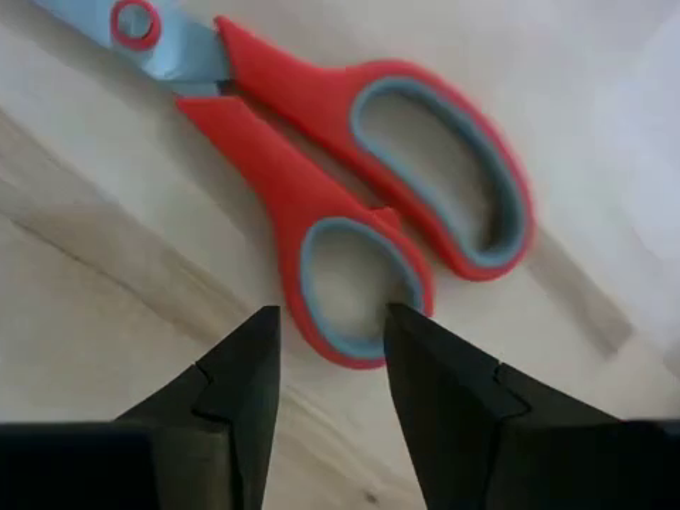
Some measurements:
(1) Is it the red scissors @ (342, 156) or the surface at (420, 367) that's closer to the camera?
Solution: the surface at (420, 367)
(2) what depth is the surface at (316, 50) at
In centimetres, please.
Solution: 12.7 cm
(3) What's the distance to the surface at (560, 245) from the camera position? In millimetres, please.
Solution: 164 mm
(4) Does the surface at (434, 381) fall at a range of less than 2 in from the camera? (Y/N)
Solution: N
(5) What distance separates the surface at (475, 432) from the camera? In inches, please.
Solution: 2.7 in
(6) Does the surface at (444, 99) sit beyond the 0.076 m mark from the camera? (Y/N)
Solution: Y
